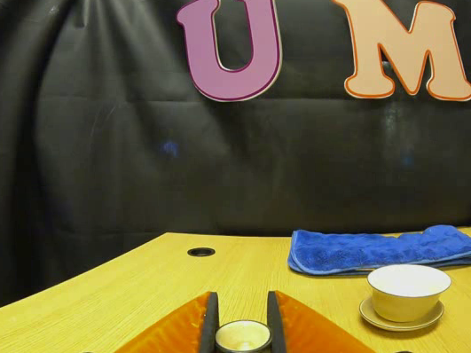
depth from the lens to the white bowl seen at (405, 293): 20.1 centimeters.
